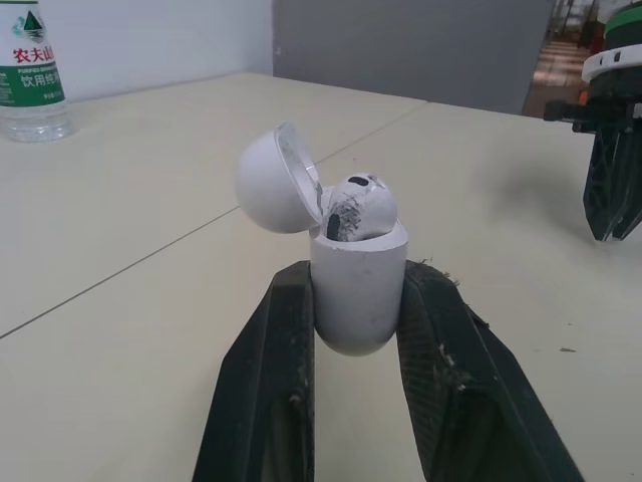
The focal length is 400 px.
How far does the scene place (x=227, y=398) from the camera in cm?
5.9

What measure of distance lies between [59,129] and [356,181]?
0.440 metres

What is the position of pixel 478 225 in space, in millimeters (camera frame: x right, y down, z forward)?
(111, -11, 281)

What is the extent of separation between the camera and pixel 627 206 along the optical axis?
0.238 m

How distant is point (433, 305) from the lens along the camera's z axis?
2.78 inches

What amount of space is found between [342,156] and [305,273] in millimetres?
328

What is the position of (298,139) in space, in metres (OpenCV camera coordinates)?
(-0.005, -0.020, 0.080)

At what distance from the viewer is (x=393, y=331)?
3.32 inches

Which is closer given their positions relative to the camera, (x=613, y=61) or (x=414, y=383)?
(x=414, y=383)

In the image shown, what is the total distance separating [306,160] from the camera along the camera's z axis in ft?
0.259

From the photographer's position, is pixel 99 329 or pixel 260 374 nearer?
pixel 260 374

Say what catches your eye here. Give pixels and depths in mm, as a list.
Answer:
- lid (272, 181): 72 mm
- white earbud case (355, 292): 76 mm

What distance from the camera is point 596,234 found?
0.257 meters

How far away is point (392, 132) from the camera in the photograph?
1.573 ft

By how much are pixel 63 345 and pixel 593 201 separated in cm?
31.1

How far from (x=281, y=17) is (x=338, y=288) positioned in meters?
0.892

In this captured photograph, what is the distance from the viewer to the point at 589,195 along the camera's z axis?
0.258m
